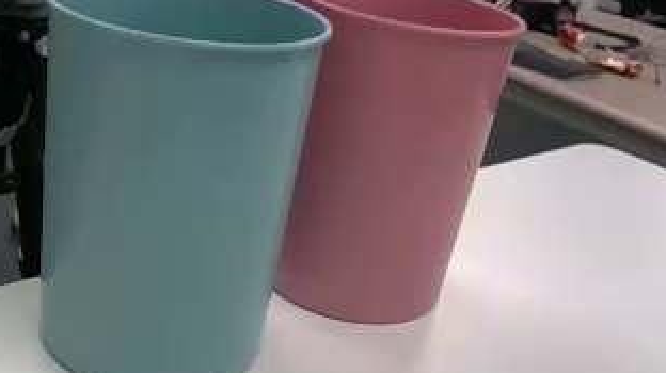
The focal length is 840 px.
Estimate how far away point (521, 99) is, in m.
1.78
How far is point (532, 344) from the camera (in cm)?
61.6
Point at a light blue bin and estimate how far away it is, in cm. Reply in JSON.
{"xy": [167, 175], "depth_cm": 43.7}
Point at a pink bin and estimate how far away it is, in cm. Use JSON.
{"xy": [393, 141], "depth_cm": 55.0}
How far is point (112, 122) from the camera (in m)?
0.43
